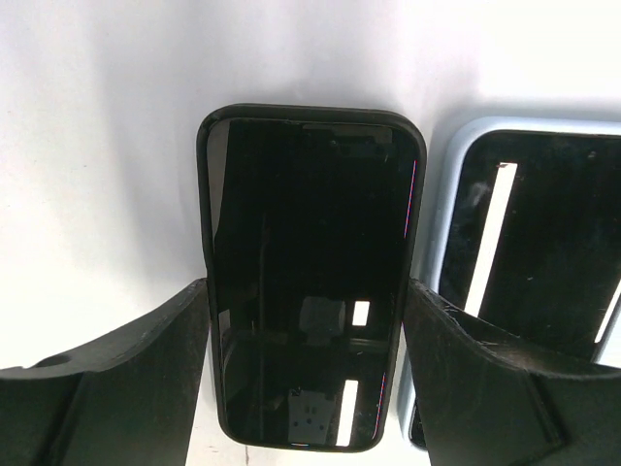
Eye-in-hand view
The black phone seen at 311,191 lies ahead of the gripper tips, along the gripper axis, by 1.1 centimetres.
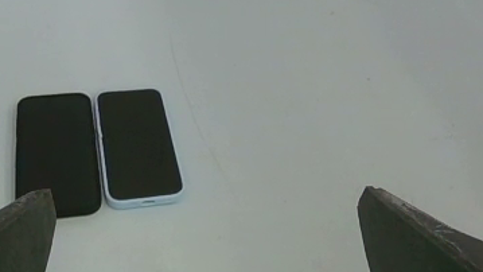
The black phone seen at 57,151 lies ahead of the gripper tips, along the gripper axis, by 22.8 centimetres.
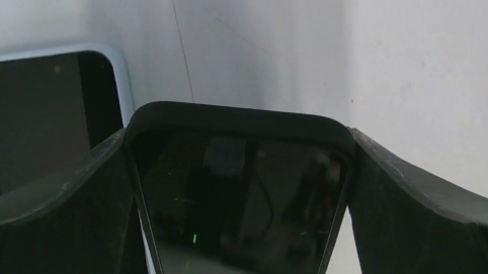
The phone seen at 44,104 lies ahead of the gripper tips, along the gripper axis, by 3.0 centimetres.
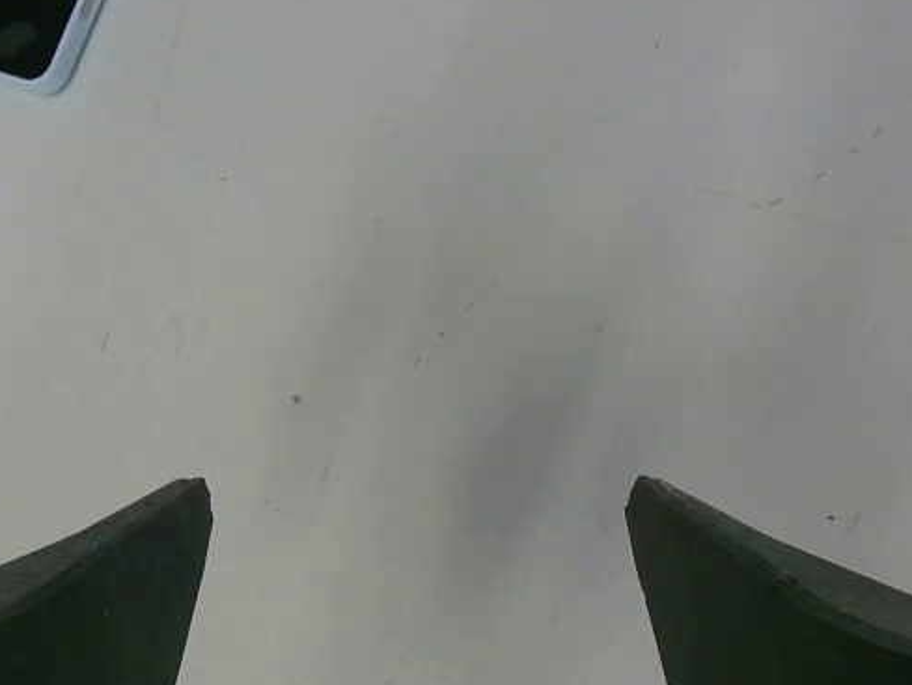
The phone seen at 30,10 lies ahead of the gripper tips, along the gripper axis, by 31.1 centimetres.
